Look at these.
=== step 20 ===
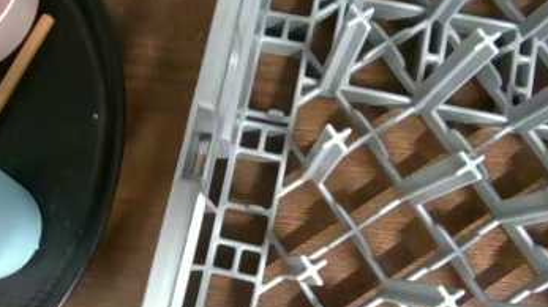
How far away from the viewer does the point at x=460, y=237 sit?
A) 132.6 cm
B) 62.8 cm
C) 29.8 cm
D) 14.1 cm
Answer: C
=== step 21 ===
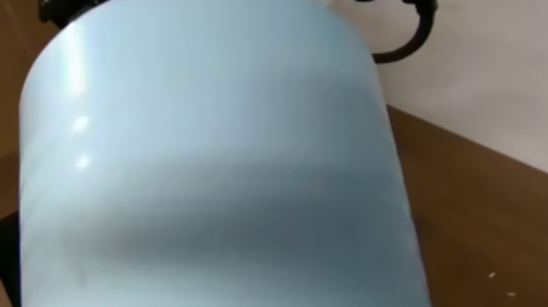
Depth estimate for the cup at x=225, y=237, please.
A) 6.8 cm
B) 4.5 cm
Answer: A
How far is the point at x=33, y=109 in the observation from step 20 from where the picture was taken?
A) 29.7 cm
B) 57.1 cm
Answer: A
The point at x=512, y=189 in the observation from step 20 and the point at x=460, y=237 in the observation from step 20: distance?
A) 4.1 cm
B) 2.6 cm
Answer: A
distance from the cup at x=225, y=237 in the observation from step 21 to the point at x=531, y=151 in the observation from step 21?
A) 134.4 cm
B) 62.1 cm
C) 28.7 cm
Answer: B
